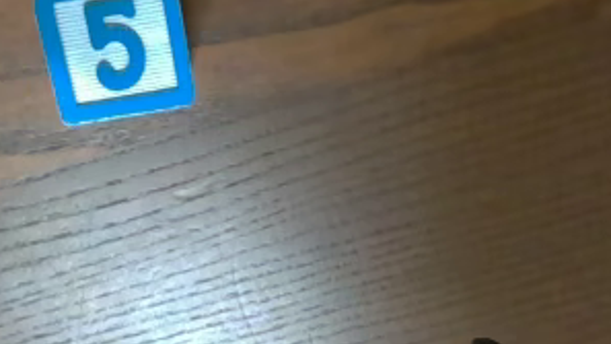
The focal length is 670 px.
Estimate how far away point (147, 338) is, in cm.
20.2
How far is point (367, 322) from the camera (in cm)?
20.5
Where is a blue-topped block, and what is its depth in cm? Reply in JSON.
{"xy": [112, 33], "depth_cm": 14.1}
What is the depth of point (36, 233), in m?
0.188
